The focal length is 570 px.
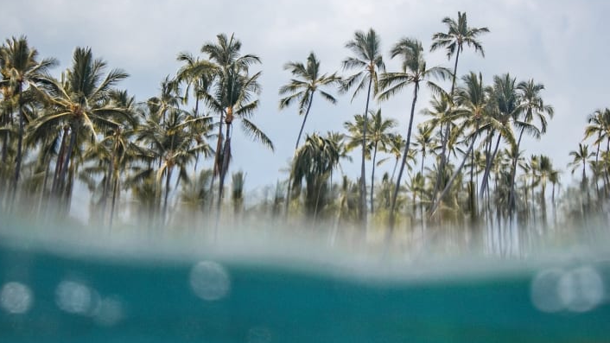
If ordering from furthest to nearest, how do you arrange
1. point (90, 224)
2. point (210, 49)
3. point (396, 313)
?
point (210, 49), point (396, 313), point (90, 224)

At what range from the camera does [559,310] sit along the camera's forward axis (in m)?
12.7

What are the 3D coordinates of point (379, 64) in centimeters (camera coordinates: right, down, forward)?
(440, -616, 3315)

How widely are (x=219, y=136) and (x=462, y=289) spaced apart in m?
18.8

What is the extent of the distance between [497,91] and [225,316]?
2314 cm

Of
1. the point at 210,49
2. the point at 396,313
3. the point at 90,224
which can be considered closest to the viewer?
the point at 90,224

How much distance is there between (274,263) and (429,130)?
25.1 metres

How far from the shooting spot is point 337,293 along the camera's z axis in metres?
14.0

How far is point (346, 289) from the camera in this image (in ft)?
45.4

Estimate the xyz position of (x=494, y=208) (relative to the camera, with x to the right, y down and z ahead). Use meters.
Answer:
(15.64, 3.08, 45.54)

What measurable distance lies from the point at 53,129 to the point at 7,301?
620 inches

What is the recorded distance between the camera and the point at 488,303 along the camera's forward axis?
13134mm

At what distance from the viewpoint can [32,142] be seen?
28408 mm

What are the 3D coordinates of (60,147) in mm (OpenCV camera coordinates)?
(-13304, -1246, 32125)

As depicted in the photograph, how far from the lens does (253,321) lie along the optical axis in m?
15.7

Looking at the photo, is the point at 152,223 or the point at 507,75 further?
the point at 507,75

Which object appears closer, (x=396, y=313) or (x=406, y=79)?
(x=396, y=313)

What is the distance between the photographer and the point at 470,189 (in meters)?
39.6

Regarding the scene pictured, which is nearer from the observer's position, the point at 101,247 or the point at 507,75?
the point at 101,247

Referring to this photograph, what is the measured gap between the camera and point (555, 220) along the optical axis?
11564mm

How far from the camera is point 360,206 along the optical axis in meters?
39.1

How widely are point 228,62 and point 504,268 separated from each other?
2228 centimetres

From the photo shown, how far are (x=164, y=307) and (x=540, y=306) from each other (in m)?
9.55
